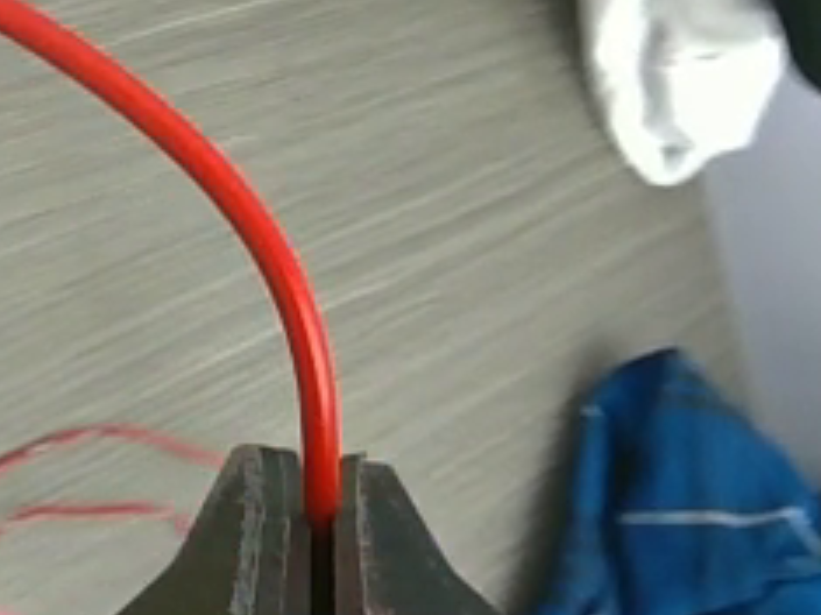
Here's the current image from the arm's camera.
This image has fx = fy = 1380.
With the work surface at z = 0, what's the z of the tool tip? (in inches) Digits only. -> 7.6
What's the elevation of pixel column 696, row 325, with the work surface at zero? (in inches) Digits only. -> 0.0
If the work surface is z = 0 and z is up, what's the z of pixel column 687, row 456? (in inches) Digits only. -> 1.7
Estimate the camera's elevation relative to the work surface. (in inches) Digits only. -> 12.1
